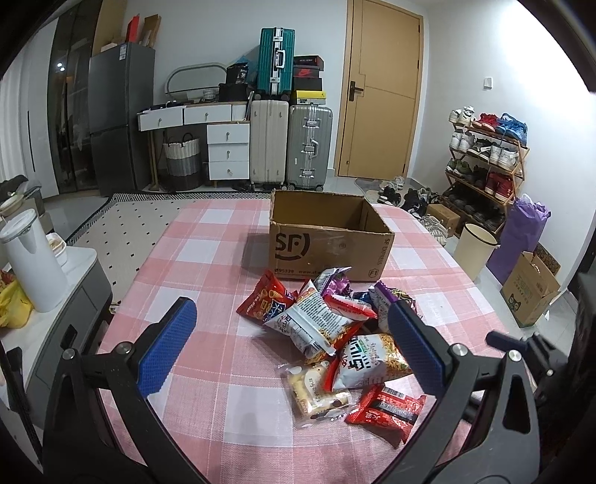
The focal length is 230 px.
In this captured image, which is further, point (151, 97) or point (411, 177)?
point (411, 177)

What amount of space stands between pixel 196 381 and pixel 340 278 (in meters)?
0.29

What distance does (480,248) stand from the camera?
1230 mm

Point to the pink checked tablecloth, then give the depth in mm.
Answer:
(209, 260), 497 mm

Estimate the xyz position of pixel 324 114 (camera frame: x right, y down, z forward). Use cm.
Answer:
(29.8, -120.6, 203.7)

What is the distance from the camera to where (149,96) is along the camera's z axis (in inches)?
75.99

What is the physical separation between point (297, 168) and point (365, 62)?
2006 mm

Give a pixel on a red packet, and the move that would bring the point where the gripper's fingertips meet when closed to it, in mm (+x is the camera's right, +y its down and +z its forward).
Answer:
[386,409], offset (122, 192, 88)

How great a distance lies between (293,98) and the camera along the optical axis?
205.9cm

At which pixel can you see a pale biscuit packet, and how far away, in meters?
(321, 390), 0.250 meters

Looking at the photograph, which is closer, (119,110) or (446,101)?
(119,110)

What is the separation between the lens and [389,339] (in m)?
0.27

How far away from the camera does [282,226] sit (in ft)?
1.30

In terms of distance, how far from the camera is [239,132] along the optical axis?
2.04 metres

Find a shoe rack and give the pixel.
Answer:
[483,164]

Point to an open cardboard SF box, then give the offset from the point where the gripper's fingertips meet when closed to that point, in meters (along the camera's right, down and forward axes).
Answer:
[329, 239], offset (0.064, -0.030, 0.287)

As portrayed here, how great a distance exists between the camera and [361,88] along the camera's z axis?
8.729ft

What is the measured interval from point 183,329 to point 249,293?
1.122 feet

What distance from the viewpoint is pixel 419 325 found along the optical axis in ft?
0.27

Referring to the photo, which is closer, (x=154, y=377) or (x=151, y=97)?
(x=154, y=377)

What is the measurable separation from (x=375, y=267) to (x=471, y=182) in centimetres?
217.2

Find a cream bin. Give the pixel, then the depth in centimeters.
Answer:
(474, 248), 128.3 centimeters

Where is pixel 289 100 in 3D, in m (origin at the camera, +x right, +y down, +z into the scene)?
(-0.047, -1.396, 2.068)
